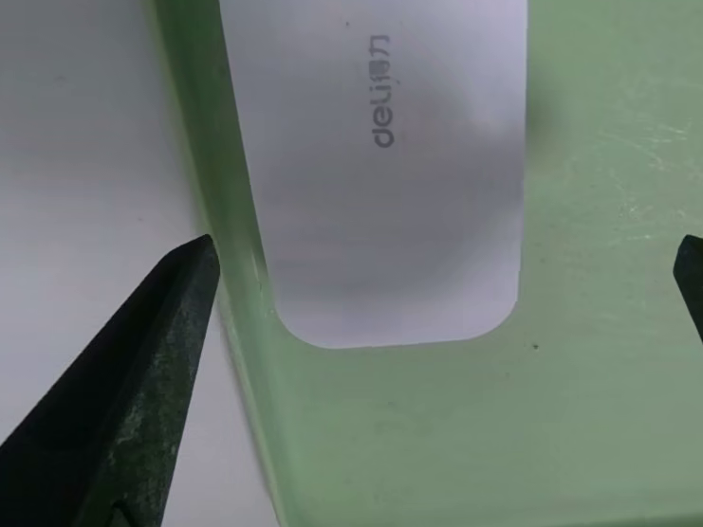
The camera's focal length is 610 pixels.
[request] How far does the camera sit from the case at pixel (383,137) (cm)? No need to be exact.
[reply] Roughly 13 cm
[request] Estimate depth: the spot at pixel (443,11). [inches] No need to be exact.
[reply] Roughly 5 in
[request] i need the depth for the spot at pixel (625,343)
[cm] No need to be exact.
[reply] Roughly 19 cm
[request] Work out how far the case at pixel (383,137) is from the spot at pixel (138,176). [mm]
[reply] Roughly 78 mm
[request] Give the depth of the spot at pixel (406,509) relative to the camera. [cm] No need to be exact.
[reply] Roughly 22 cm
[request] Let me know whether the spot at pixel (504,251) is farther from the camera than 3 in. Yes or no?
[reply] Yes
